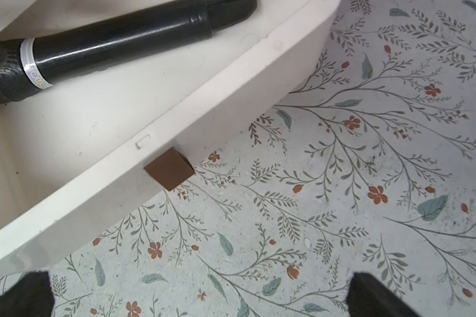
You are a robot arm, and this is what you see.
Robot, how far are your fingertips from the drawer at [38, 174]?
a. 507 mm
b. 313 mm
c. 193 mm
c.

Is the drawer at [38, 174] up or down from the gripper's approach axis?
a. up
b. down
b.

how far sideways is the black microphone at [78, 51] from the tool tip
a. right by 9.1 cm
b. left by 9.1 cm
b.

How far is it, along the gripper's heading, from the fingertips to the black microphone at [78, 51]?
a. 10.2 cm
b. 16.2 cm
b.

